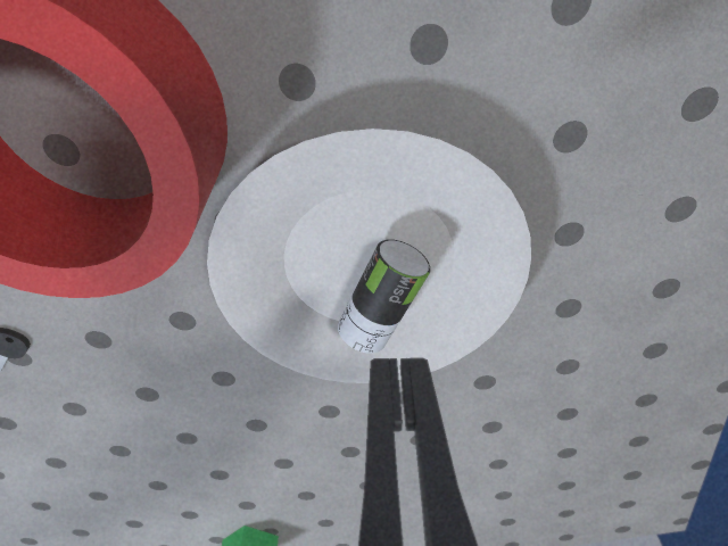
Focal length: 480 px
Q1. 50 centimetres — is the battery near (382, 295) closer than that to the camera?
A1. yep

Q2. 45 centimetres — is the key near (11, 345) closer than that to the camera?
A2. yep

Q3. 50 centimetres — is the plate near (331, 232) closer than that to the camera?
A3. yep

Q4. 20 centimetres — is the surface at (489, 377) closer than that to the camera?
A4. nope

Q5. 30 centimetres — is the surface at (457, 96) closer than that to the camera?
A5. yep

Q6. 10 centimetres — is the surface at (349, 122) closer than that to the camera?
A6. nope

